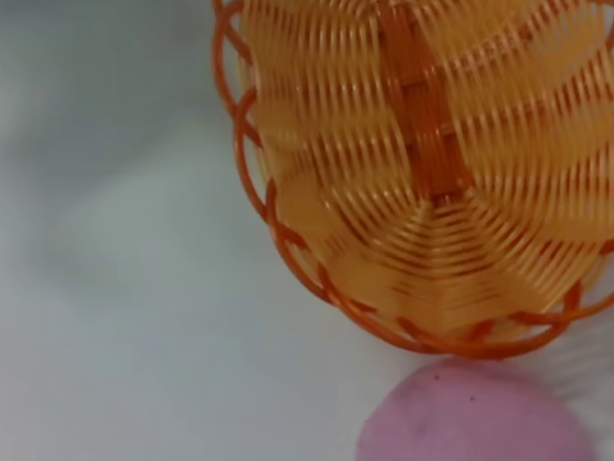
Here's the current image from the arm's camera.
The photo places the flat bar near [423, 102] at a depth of 259 mm.
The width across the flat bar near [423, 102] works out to 19 mm.
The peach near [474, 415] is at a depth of 188 mm.
